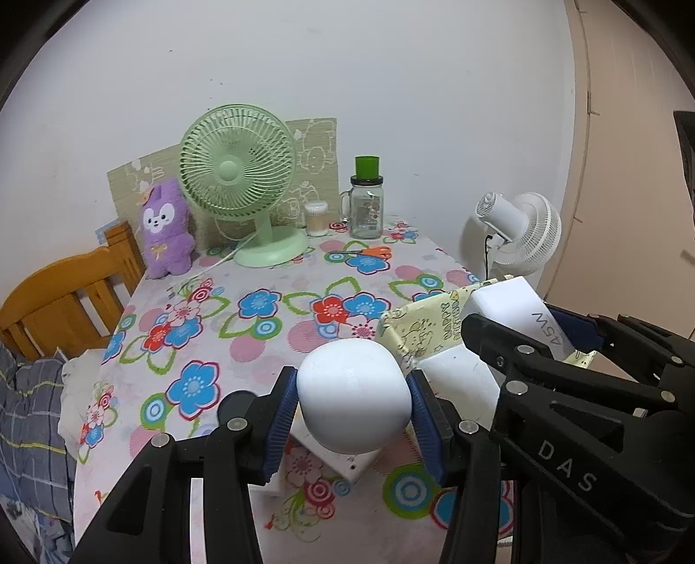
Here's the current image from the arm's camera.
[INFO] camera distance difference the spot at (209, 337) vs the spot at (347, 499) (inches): 7
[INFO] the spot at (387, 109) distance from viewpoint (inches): 23
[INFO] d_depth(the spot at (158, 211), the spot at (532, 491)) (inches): 17
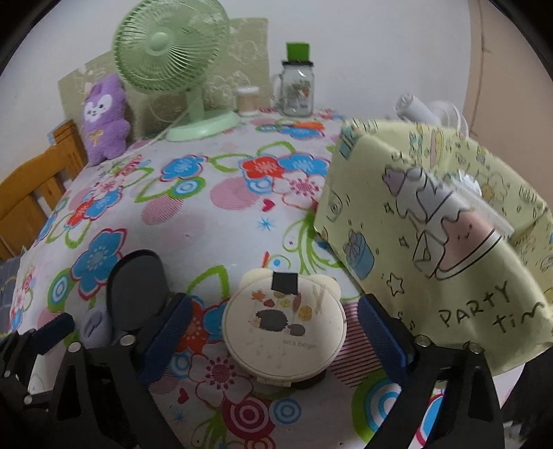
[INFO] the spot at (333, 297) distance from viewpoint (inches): 5
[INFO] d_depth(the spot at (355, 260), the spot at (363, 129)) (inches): 1
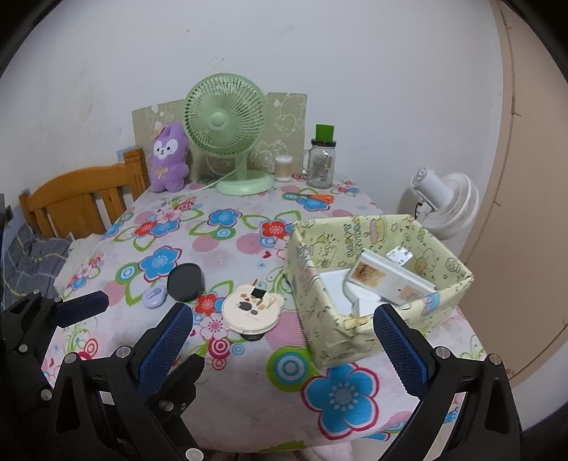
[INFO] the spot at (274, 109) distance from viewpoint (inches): 24
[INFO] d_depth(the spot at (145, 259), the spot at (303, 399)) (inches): 7
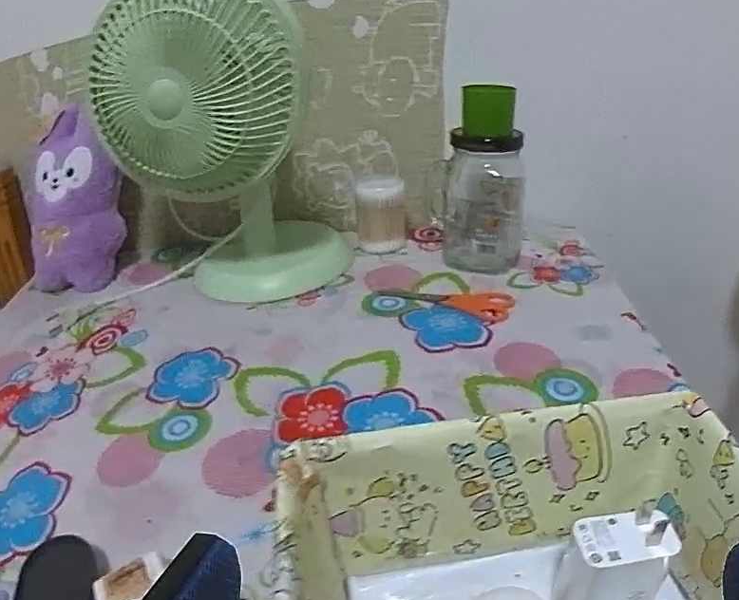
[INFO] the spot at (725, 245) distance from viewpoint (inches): 28
